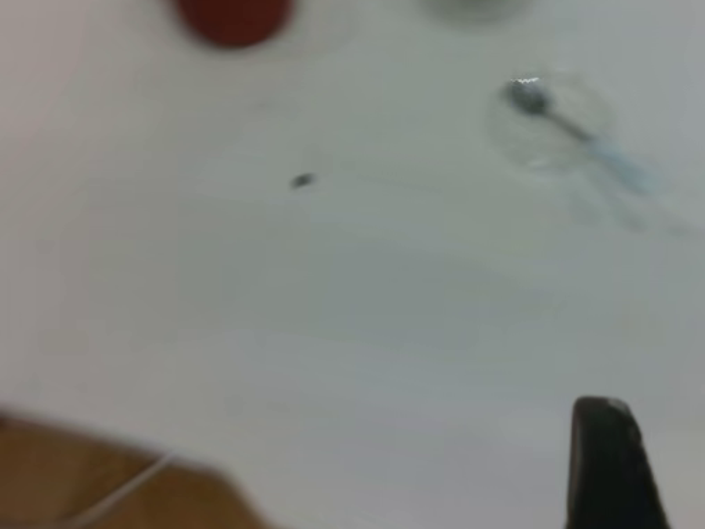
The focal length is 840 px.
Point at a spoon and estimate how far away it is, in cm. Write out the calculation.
Position in the image: (529, 93)
Edges: (513, 80), (642, 194)
Size in the image = √((642 - 513)² + (194 - 80)²) = 172 px
Real size ≈ 12.5 cm
Depth = focal length · real size / size in the image = 840 · 12.5 / 172 = 61.0 cm
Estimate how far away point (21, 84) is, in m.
0.609
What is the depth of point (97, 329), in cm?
51.3
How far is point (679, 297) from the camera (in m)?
0.520
